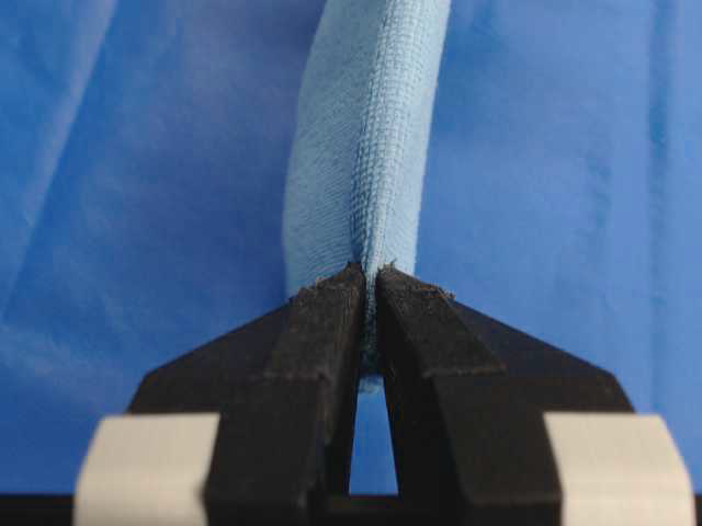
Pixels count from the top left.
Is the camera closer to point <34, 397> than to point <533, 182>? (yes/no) yes
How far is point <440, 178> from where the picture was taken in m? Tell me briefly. 0.331 m or so.
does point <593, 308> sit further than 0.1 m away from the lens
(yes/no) yes
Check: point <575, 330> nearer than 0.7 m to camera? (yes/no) yes
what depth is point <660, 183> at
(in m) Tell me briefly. About 0.336 m from the camera.
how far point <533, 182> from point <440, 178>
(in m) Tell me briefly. About 0.045 m, straight-line.
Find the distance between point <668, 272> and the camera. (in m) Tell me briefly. That's 0.322 m.
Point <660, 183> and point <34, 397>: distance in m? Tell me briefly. Best guess: 0.301 m.
